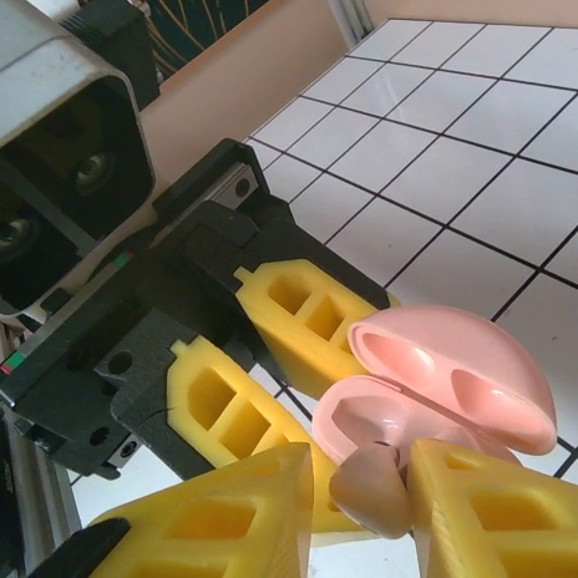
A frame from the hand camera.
Would the open case at [451, 379] get closer to the centre if the camera's view shifted left?
no
Which half of the picture would contain the part of the open case at [451, 379], left or right, after a flip that keeps the top and bottom edges where they are?
left
